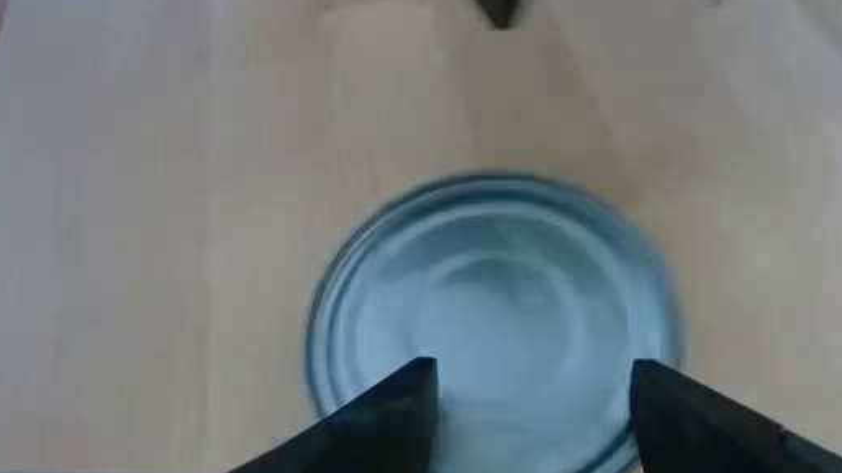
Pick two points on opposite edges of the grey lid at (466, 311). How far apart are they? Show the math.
Actual size ≈ 8.2 cm
Edge pixels: (367, 221), (634, 463)
Size in pixels = √((634 − 367)² + (463 − 221)²) = 360 px
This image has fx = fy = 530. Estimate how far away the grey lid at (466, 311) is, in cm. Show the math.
Distance = focal length × actual size / size in pixels = 530 × 8.2 / 360 = 12.1 cm
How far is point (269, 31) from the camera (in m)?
0.218
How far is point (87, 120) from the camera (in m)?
0.202
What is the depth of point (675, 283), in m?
0.156
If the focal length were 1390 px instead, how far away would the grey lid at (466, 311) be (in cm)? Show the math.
Distance = focal length × actual size / size in pixels = 1390 × 8.2 / 360 = 31.7 cm
